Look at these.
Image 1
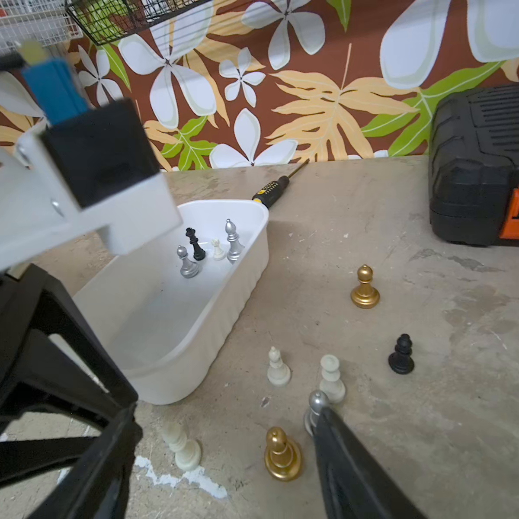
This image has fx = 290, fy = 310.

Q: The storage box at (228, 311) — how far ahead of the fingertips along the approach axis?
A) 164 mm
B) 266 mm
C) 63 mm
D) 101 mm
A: A
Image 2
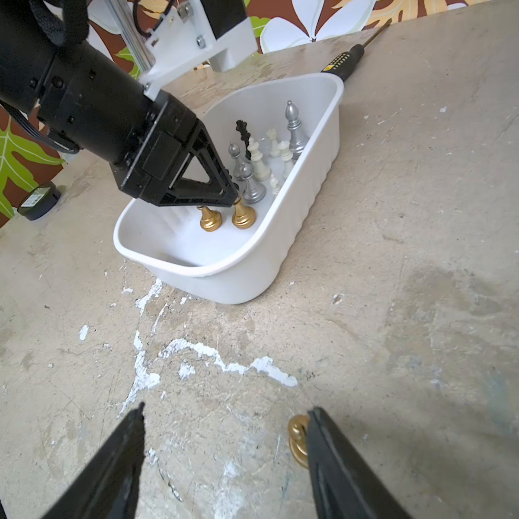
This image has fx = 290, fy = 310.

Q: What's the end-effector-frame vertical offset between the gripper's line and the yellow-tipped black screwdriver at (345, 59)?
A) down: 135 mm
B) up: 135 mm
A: B
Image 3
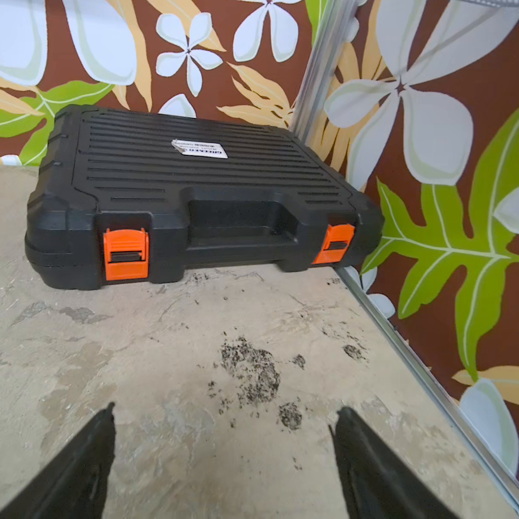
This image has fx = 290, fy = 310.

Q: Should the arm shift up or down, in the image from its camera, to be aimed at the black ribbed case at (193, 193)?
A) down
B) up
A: B
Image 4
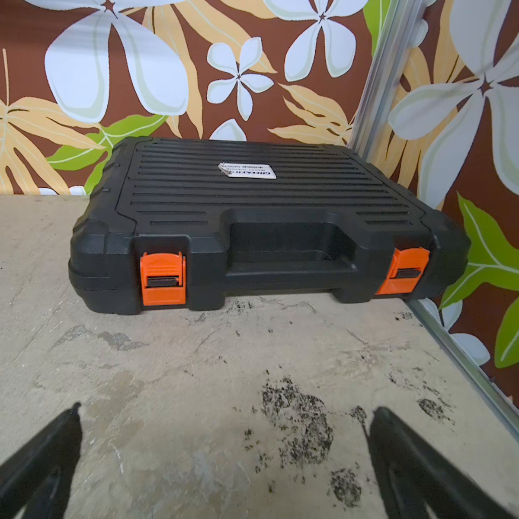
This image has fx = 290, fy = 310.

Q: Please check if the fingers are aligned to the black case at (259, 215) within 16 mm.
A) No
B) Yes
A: A
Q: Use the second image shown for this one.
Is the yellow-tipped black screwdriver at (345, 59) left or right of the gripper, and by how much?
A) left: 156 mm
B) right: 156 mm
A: B
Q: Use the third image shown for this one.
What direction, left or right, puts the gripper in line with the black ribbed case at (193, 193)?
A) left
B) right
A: A
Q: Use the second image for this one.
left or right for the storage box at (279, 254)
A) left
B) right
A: B
